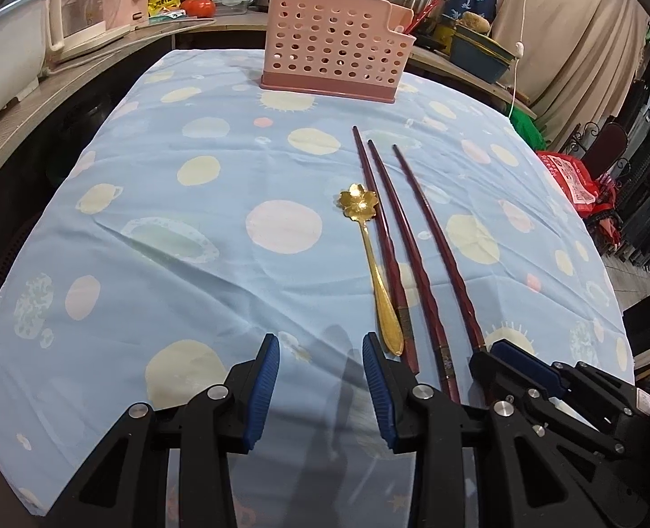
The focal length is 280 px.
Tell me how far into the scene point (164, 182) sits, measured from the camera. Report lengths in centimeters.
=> 17.7
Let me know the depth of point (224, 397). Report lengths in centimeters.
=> 7.3
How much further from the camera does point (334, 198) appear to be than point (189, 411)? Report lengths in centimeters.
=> 13.3
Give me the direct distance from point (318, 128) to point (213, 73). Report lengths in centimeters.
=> 22.3
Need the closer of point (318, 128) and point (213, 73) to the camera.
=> point (318, 128)
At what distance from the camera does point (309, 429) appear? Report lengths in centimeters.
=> 11.2
